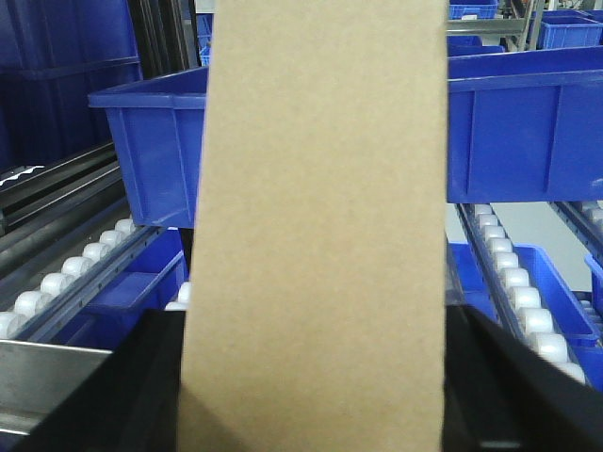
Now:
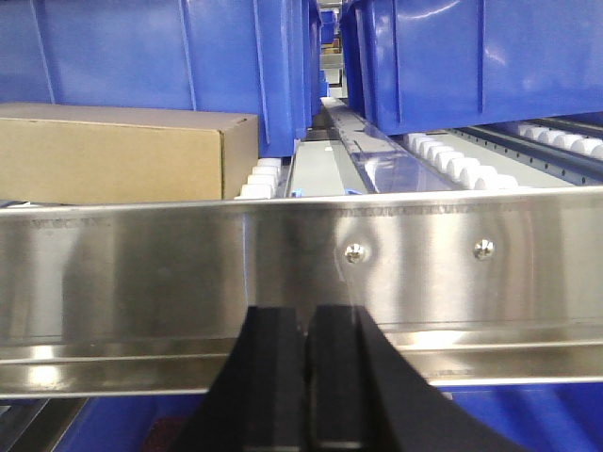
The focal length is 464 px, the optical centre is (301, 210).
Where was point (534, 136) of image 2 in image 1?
[596, 217]
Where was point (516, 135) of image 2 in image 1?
[581, 208]
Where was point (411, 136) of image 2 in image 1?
[477, 209]
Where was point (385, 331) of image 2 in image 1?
out of view
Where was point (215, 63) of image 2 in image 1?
hidden
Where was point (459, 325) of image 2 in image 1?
out of view
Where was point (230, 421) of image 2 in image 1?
on the gripper
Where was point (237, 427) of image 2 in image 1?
on the gripper
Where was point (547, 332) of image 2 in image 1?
out of view
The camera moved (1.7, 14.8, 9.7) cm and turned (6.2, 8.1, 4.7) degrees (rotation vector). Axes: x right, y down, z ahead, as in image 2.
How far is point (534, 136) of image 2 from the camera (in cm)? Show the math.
In image 1: (596, 217)
Lens distortion: small
Corrected for the turn = (596, 217) rotated by (-6.2, -8.1, -4.7) degrees = (514, 245)
Shift in y = 245 − 136 = 109 px
Pixels from centre = 245 − 210 = 35 px
Depth = (focal length × move down − pixels from centre × move ahead) / shift = (464 × 14.8 − 35 × 9.7) / 109 = (6867.2 − 339.5) / 109 = 6527.7 / 109 = 59.9 cm
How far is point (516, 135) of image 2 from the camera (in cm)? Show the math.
In image 1: (581, 208)
Lens distortion: small
Corrected for the turn = (581, 208) rotated by (-6.2, -8.1, -4.7) degrees = (500, 238)
Shift in y = 238 − 135 = 103 px
Pixels from centre = 238 − 210 = 28 px
Depth = (focal length × move down − pixels from centre × move ahead) / shift = (464 × 14.8 − 28 × 9.7) / 103 = (6867.2 − 271.6) / 103 = 6595.6 / 103 = 64.0 cm
